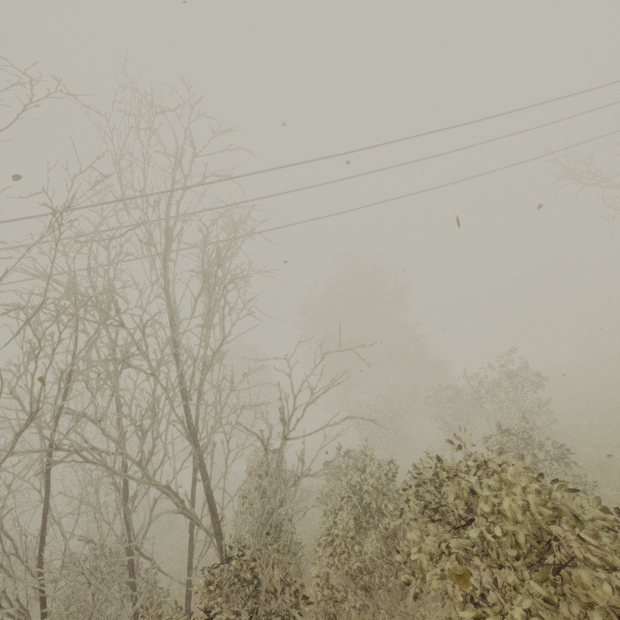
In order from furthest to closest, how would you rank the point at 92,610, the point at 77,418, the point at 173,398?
the point at 173,398, the point at 77,418, the point at 92,610

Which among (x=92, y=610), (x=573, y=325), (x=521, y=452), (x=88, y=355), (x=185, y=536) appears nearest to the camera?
(x=92, y=610)

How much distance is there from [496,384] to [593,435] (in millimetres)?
3770

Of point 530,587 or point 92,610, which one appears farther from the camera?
point 92,610

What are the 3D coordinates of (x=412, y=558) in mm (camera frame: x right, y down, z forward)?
(1347, 3275, 4086)

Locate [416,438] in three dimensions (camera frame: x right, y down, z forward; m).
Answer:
(8.09, 9.80, 23.66)

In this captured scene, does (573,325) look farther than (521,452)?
Yes

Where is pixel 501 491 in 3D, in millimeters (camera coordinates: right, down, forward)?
(2486, 2360, 4027)

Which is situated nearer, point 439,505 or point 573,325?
point 439,505

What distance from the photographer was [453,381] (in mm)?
30875

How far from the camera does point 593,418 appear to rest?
15.0 metres

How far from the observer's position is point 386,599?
6297 millimetres

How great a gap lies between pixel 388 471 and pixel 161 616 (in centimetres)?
579

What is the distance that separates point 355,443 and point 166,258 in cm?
2853

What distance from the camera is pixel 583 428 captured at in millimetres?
13781

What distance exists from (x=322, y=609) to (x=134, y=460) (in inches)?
193

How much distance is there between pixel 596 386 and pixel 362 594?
22.9 meters

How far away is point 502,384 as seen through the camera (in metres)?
14.4

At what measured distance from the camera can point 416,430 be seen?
28.9 m

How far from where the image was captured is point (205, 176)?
893 centimetres

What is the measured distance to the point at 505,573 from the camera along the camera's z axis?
142 inches

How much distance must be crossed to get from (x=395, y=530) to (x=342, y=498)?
1.37 metres
